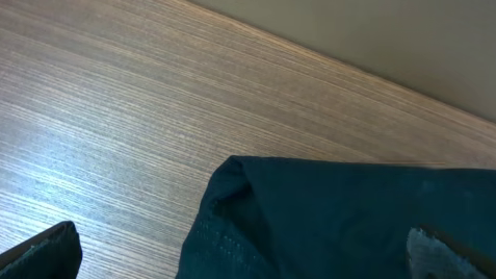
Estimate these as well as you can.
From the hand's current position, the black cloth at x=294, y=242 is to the right.
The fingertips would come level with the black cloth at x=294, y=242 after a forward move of 94 millimetres.
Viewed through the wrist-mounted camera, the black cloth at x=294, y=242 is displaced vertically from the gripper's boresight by 99 millimetres down.
